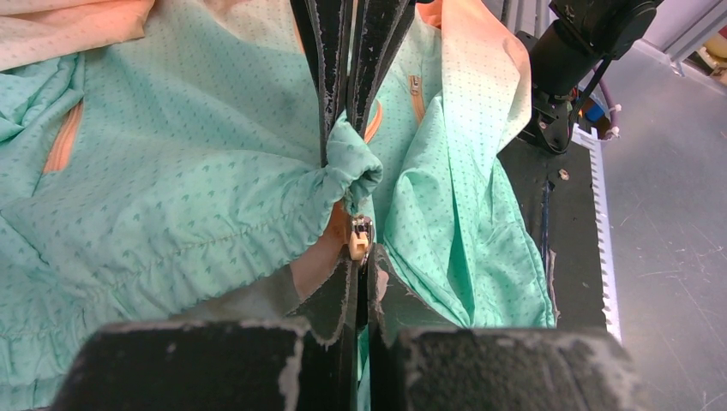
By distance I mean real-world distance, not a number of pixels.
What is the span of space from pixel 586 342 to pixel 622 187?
1.359 feet

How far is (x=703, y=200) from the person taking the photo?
40.4 cm

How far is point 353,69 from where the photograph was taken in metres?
0.116

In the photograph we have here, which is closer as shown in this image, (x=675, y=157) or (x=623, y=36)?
(x=623, y=36)

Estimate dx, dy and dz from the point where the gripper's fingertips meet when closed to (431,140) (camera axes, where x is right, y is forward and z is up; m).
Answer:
(0.043, 0.097, 0.062)

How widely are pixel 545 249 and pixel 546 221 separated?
0.095 ft

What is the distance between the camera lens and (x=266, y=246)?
12.6 centimetres

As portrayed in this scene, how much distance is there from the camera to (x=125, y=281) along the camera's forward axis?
0.423ft

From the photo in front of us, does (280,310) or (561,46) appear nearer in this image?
(280,310)

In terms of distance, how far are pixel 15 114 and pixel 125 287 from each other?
153 mm

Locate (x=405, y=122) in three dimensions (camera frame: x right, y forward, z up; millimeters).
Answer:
(31, 312, 71)

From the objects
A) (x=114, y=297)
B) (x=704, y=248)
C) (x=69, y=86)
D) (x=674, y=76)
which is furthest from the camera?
(x=674, y=76)

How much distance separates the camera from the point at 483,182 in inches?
11.19

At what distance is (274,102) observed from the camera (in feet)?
0.859

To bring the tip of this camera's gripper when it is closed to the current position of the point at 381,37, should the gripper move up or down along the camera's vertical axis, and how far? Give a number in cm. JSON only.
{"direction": "up", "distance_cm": 6.9}

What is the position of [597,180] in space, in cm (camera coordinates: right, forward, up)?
(22.4, 36.2, 2.6)

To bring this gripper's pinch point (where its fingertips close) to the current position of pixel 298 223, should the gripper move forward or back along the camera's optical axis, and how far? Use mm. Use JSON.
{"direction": "back", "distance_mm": 25}

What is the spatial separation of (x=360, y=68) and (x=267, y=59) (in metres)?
0.189

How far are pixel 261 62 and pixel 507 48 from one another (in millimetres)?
233

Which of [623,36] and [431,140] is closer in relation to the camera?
[431,140]

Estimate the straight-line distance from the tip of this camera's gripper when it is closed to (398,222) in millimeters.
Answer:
65

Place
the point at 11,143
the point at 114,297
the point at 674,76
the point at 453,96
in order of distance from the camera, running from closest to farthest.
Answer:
the point at 114,297, the point at 11,143, the point at 453,96, the point at 674,76

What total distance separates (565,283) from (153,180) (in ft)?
0.907

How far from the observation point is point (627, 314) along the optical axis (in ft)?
0.927

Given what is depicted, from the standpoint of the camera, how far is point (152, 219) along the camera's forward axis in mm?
129

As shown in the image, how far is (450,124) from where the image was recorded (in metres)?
0.286

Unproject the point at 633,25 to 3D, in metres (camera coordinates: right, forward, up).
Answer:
(0.222, 0.308, 0.153)
